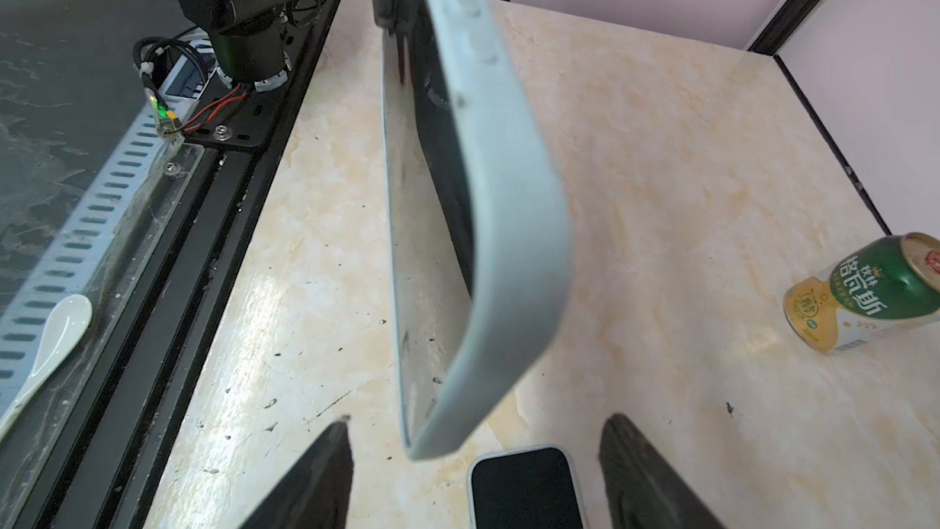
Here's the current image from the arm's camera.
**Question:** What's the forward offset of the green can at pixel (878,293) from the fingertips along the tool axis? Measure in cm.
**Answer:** 18.8 cm

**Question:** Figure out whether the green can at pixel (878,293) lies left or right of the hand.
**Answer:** right

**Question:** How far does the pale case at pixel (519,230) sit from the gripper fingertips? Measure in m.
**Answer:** 0.074 m

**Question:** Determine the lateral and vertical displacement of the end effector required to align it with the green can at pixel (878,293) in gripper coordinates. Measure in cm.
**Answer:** right by 32.0 cm, down by 10.7 cm

